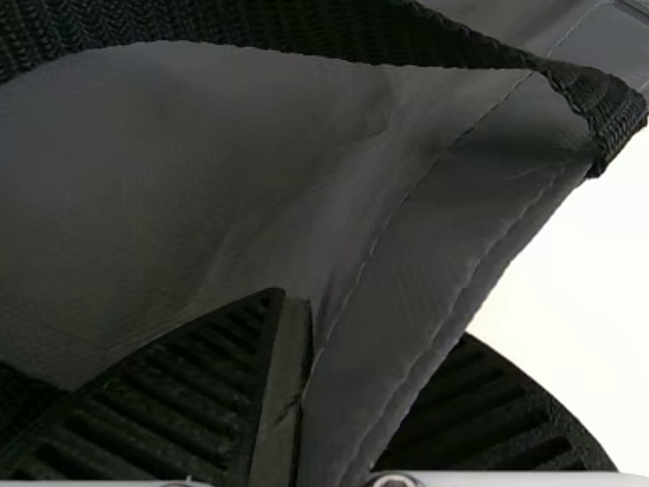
Guess how far point (606, 253) is from the lens.
18.3 inches
How far into the scene is point (310, 94), counting from the camera?
10.7 inches
Tell me the distance between the camera and point (626, 303).
18.3 inches
Tell me how far into the scene point (521, 328) sits, measured from the camera.
16.5 inches
How far off is point (619, 429) from whoever took this picture?
17.2 inches
How far does point (639, 151) lie from the point of view of this shot?
19.9 inches
Tell me the distance between the camera and point (591, 250).
18.1 inches
